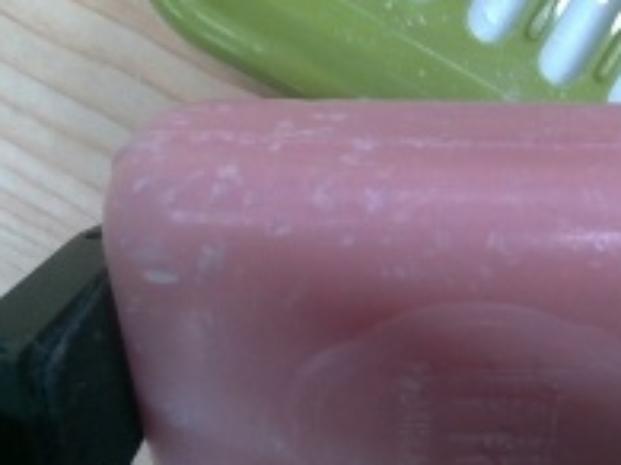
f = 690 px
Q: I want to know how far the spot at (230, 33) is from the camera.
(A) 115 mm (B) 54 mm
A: A
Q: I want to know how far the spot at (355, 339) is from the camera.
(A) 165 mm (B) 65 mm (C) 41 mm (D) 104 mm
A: B
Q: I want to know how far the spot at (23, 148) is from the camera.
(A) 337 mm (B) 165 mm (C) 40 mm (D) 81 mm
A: B
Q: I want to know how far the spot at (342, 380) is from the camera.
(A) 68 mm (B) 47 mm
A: A
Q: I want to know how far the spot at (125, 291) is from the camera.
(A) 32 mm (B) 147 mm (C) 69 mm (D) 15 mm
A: C
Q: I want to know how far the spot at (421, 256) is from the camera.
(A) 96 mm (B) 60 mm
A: B
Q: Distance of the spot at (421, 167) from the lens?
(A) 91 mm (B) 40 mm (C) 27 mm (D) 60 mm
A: D
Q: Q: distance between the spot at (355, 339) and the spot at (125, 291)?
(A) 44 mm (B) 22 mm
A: B
